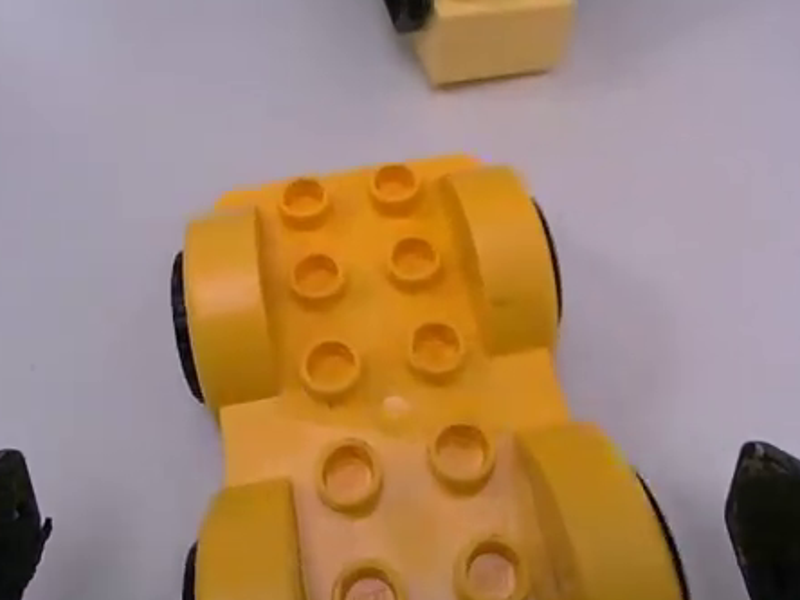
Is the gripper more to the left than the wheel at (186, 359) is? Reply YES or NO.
NO
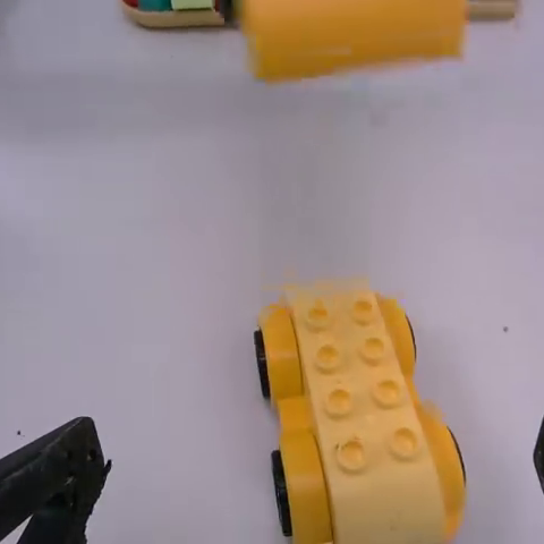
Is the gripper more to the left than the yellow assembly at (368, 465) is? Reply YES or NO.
YES
